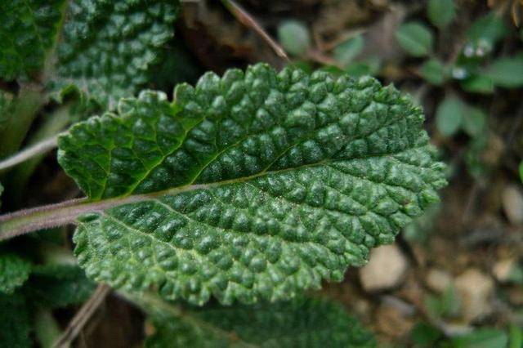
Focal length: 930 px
what depth is the large textured leaf near [248, 182] at
I need it in cm. No need to be exact. 16 centimeters
What's the camera's distance to the pebble near [475, 294]? I need it in cm. No need to be exact. 21 centimeters
Roughly how far is the pebble near [475, 294] from the large textured leaf near [248, 182] in the actual scene? I need it in cm. No need to be exact. 7 centimeters
Which one's nearer, point [65, 156] or point [178, 46]? point [65, 156]
Say the depth of point [2, 177]. I need it in cm. No need to be exact. 18 centimeters
